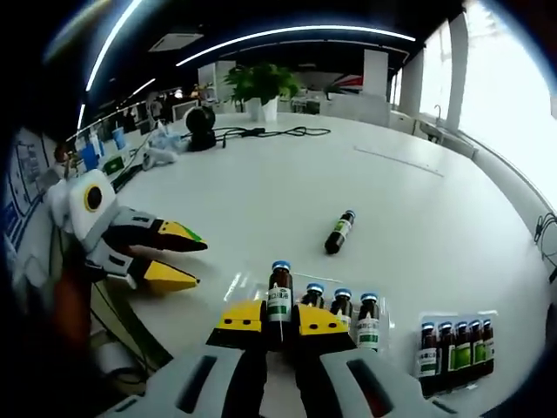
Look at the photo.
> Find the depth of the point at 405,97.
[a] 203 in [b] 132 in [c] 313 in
b
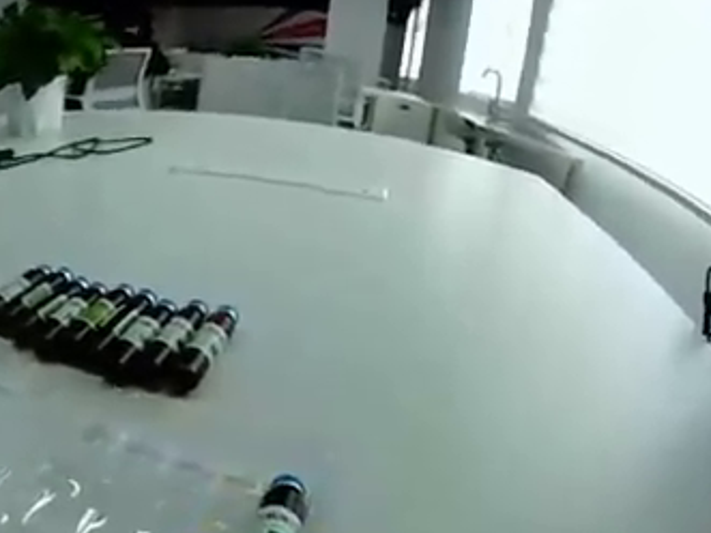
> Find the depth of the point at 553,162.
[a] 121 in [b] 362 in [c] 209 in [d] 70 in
d
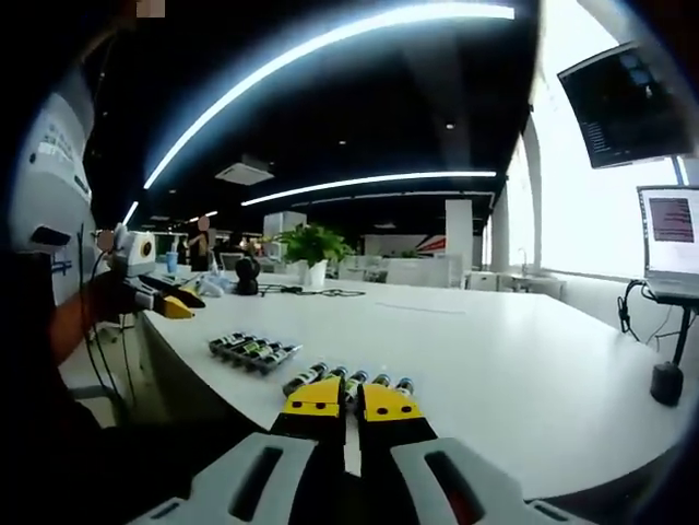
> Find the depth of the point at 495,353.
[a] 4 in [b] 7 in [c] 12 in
c
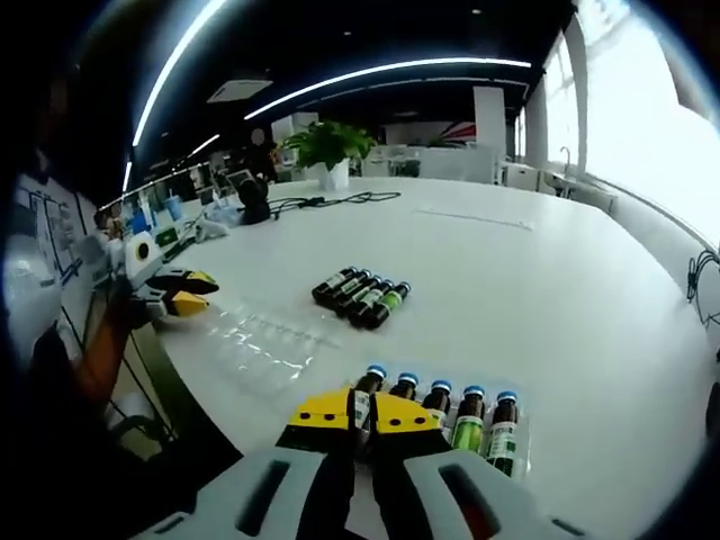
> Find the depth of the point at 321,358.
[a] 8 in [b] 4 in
a
